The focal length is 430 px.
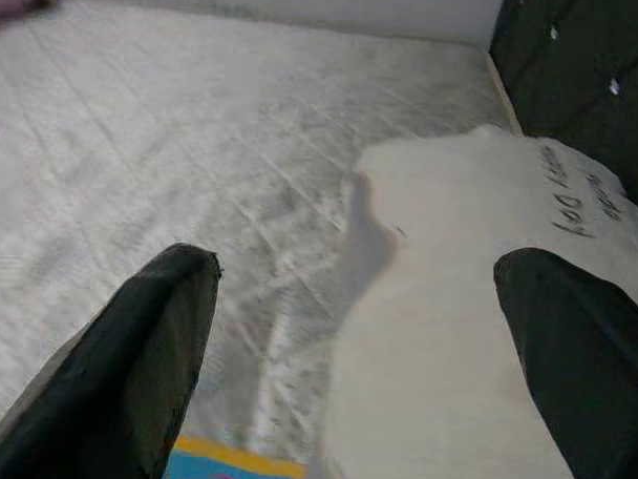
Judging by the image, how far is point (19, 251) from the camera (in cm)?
52.9

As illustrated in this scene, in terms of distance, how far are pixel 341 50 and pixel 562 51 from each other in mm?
553

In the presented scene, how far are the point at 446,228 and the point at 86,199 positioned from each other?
1.663ft

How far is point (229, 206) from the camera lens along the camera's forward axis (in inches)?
24.35

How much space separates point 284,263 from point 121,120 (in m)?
0.47

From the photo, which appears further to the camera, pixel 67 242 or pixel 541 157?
pixel 67 242

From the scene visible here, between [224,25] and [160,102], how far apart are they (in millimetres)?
486

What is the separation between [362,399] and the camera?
0.29 metres

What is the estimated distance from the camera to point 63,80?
890 mm

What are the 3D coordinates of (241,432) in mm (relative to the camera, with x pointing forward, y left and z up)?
(392, 70, -175)

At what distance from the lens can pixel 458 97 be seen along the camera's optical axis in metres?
0.93

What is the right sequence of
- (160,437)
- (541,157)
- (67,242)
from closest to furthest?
(160,437), (541,157), (67,242)

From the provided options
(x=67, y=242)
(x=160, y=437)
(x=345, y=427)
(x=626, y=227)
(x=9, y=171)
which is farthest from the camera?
(x=9, y=171)

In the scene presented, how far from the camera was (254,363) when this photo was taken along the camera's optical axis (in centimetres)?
44.2

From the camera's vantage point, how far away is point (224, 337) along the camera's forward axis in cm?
45.9

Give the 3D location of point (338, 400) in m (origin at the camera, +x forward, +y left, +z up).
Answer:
(0.303, -0.014, -0.114)

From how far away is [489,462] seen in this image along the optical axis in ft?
0.75

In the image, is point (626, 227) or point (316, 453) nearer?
point (316, 453)

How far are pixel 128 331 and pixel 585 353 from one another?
0.07 meters

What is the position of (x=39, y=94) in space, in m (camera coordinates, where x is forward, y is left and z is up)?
(0.842, 0.547, 0.284)

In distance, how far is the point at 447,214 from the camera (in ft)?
1.22

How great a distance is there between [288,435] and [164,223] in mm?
330

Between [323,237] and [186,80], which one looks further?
[186,80]
